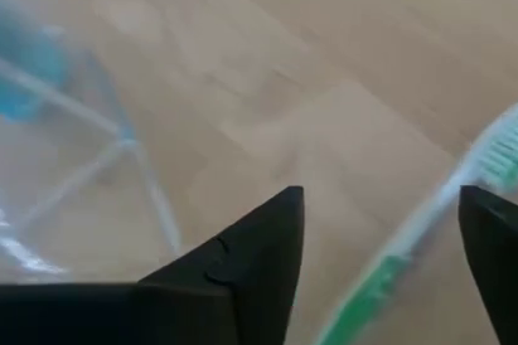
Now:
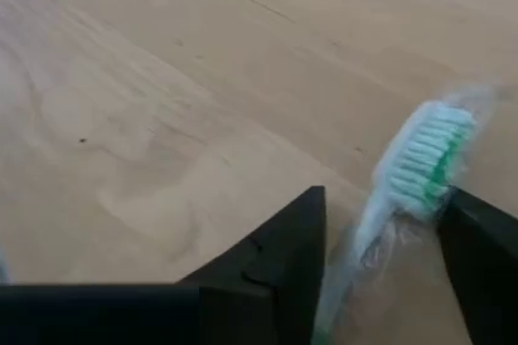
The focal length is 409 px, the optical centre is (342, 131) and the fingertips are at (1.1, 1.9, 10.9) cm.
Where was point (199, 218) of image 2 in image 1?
[304, 152]
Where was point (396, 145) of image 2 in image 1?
[493, 130]
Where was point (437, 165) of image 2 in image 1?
out of view
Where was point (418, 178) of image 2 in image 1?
[505, 161]
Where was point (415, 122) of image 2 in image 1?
[512, 114]
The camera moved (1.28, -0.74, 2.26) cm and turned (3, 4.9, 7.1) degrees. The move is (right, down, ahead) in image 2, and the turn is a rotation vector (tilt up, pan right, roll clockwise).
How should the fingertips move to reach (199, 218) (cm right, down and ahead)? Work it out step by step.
Match in image 1: (304, 152)
Lens distortion: small
With the camera's turn undone = (304, 152) rotated by (-3, -4.9, -7.1) degrees = (272, 181)
Parallax in x = 272 - 199 = 73 px
Pixels from centre = 272 - 342 = -70 px
Depth = (focal length · move right - pixels from centre · move ahead) / parallax = (409 · 1.28 - (-70) · 2.26) / 73 = (523.52 - (-158.2)) / 73 = 681.72 / 73 = 9.3 cm
Right of the camera = (x - centre x) · depth / focal length = (199 - 342) · 9.3 / 409 = -3.3 cm
Down from the camera = (y - centre y) · depth / focal length = (218 - 131) · 9.3 / 409 = 2.0 cm
From the fingertips = (right, down, depth) - fingertips = (-3.3, 2.0, 9.3) - (1.1, 1.9, 10.9) = (-4.4, 0.1, -1.6) cm
If I closed now, would that point be between the fingertips? maybe
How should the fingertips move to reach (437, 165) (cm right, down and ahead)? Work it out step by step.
Match in image 1: out of view, so can't triangulate
Estimated depth ≈ 9.2 cm
Right of the camera = (x - centre x) · depth / focal length = (437 - 342) · 9.2 / 409 = 2.1 cm
Down from the camera = (y - centre y) · depth / focal length = (165 - 131) · 9.2 / 409 = 0.8 cm
From the fingertips = (right, down, depth) - fingertips = (2.1, 0.8, 9.2) - (1.1, 1.9, 10.9) = (1.0, -1.1, -1.7) cm
If I closed now, would that point be between the fingertips? maybe
